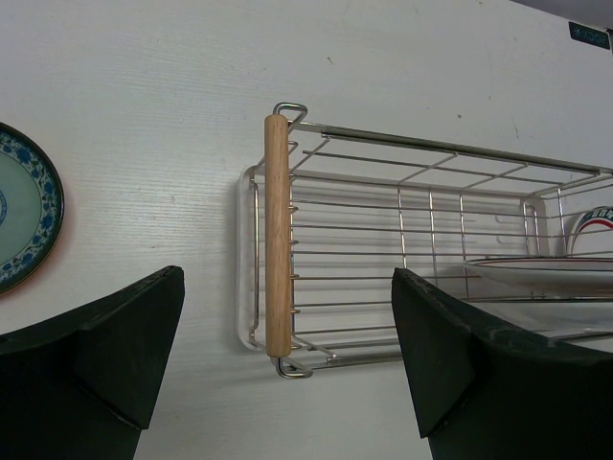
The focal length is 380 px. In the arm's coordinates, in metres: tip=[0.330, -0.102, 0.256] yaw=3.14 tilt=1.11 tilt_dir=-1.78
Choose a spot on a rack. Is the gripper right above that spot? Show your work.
Rack: pixel (287, 278)
Going straight down, the gripper lands at: (201, 293)
Error right in the image ~ 0.026 m
Error up in the image ~ 0.004 m
Image right, in the arm's axes = (cos(yaw), sin(yaw)) = (cos(3.14), sin(3.14)) = (-1.000, 0.002)
Image up, in the arm's axes = (-sin(yaw), cos(yaw)) = (-0.002, -1.000)
Move = error right * image right + error up * image up = 0.026 * (-1.000, 0.002) + 0.004 * (-0.002, -1.000) = (-0.026, -0.004) m
New position = tip + move = (0.330, -0.102) + (-0.026, -0.004) = (0.304, -0.106) m
Distance to move = sqrt((-0.026)**2 + (-0.004)**2) = 0.026 m
Lined up (within 0.02 m)? 0.026 >= 0.02, so no
